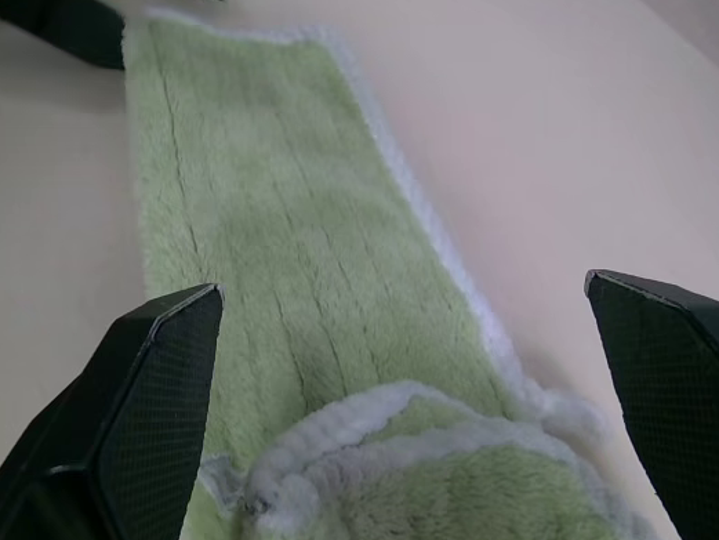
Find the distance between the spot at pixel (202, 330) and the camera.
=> 9.2cm.
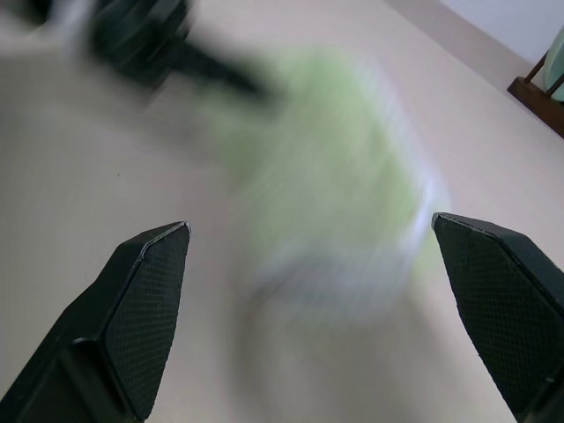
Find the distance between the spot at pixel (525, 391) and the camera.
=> 6.5cm.
